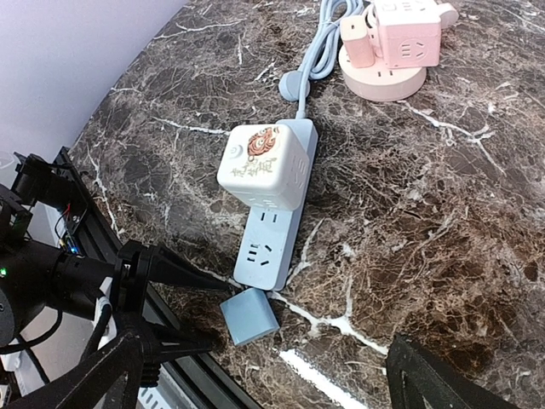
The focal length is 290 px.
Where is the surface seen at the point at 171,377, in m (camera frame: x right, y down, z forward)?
(-0.105, 0.193, 0.279)

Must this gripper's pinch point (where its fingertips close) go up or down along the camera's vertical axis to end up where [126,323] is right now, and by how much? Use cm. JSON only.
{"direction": "down", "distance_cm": 2.3}

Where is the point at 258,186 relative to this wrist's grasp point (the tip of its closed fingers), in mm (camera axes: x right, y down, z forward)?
(-5, -66, 122)

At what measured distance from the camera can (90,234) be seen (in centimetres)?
42.9

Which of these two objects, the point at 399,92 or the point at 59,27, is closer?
the point at 399,92

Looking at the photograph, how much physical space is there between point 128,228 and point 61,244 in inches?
7.76

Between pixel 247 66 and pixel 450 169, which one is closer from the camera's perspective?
pixel 450 169

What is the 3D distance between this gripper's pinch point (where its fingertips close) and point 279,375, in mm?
179

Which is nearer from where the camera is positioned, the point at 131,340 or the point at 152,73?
the point at 131,340

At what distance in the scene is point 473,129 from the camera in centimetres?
23.6

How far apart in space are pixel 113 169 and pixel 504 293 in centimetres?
56.1

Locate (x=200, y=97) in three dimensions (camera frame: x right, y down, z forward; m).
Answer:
(-0.099, -0.166, 0.422)

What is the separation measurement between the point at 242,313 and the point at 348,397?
12.3 centimetres

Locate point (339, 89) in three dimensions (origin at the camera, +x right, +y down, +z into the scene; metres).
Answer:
(0.088, -0.137, 0.319)

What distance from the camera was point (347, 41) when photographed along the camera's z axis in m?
0.250

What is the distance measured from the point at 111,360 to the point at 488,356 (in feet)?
0.856

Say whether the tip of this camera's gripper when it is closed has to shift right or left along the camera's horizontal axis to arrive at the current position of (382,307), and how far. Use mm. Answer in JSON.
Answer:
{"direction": "right", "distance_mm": 100}

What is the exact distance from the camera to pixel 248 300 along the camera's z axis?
0.254 meters

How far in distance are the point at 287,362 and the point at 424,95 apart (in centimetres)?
30.5

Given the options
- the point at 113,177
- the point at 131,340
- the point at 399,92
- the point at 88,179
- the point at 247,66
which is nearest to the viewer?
the point at 131,340

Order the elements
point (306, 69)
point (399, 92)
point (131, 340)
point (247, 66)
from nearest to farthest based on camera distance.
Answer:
point (131, 340) < point (399, 92) < point (306, 69) < point (247, 66)

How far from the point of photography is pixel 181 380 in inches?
10.78

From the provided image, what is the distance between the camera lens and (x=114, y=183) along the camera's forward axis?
444 mm

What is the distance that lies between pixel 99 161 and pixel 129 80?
210 mm

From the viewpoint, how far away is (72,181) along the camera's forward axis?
1.625 ft

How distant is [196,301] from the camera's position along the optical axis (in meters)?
0.302

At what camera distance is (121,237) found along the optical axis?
0.391 metres
